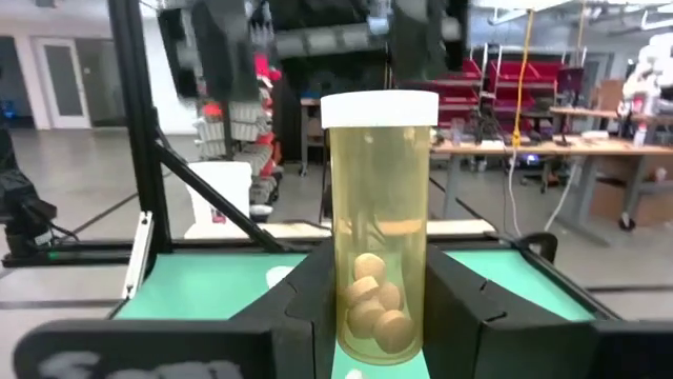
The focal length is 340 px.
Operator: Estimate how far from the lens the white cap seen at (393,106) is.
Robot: 0.068 metres
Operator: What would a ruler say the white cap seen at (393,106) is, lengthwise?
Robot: 0.025 metres
